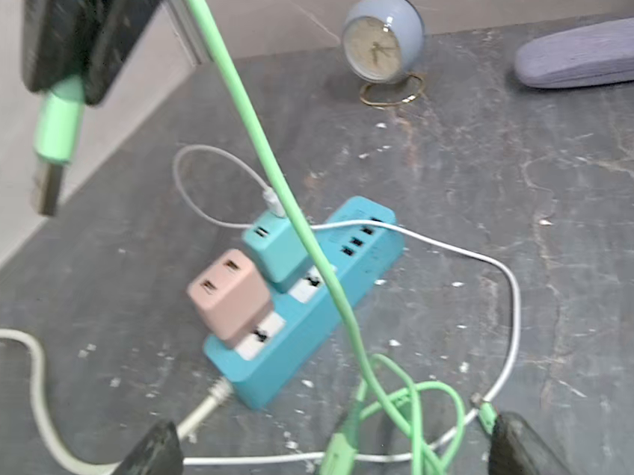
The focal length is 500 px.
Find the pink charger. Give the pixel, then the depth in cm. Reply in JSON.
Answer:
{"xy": [228, 296], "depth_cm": 31.9}

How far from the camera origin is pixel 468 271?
0.358 metres

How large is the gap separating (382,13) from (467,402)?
35.8 cm

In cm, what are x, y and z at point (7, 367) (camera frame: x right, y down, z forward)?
(-26.2, 10.0, 45.3)

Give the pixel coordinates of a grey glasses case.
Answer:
[613, 51]

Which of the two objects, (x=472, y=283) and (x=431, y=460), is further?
(x=472, y=283)

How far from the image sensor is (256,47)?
82.9cm

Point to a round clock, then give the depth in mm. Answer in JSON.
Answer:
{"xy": [380, 43], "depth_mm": 507}

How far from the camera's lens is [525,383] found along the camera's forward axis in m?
0.294

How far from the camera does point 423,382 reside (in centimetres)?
31.5

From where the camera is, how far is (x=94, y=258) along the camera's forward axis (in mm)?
526

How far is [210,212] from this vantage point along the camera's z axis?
512 millimetres

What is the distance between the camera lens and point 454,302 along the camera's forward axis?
13.55 inches

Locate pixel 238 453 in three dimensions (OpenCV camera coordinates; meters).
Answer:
(-0.047, 0.121, 0.328)

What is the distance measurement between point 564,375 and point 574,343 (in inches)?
0.82

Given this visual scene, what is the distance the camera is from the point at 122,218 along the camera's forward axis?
0.560 metres

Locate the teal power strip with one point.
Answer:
(318, 308)

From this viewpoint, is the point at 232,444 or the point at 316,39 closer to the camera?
the point at 232,444

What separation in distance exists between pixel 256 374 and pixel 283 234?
0.084m

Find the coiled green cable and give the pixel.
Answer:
(395, 439)

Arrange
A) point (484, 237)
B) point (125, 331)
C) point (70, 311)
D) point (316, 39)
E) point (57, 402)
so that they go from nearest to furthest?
point (484, 237)
point (57, 402)
point (125, 331)
point (70, 311)
point (316, 39)

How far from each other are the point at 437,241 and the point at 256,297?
0.144 m
